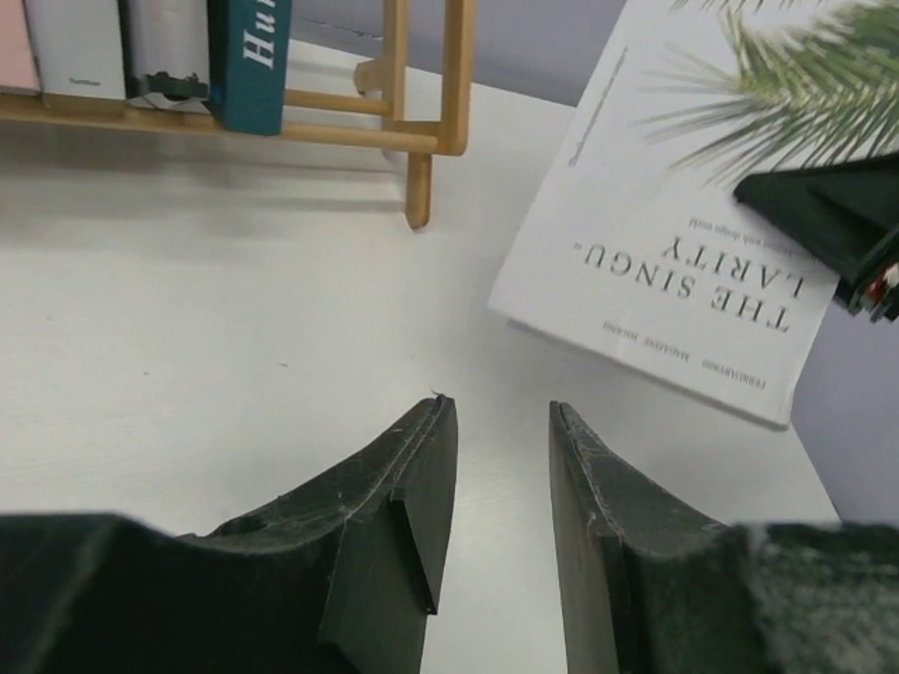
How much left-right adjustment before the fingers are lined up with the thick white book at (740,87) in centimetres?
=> 12.9 right
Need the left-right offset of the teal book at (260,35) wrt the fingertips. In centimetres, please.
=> 16.6 left
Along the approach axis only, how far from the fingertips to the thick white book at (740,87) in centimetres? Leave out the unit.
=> 25.3
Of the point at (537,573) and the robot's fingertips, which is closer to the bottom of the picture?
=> the point at (537,573)
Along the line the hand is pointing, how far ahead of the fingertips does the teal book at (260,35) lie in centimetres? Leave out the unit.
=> 31.8
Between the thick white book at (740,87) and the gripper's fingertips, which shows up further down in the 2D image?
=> the gripper's fingertips
